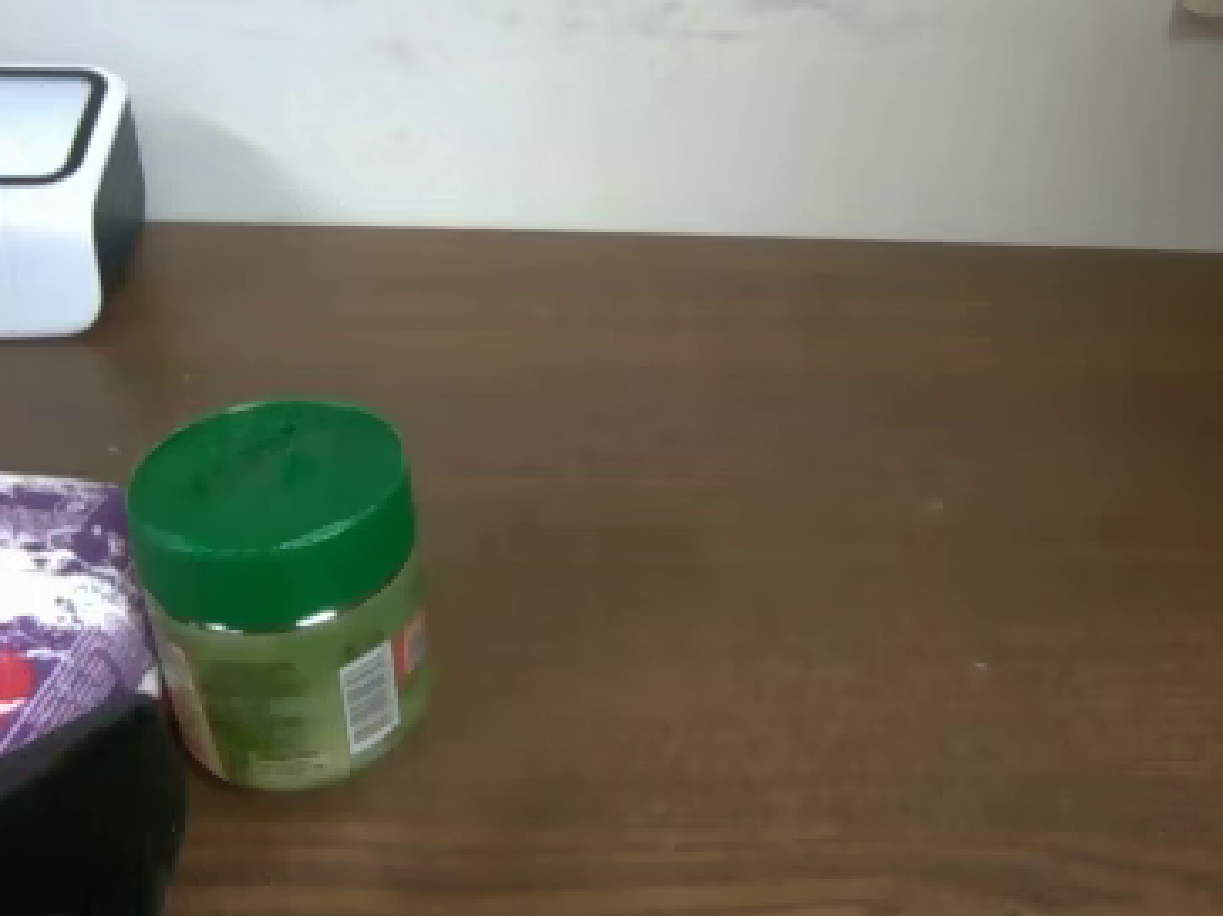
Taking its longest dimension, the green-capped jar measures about 10.0 cm.
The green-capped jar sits 26.5 cm from the camera.
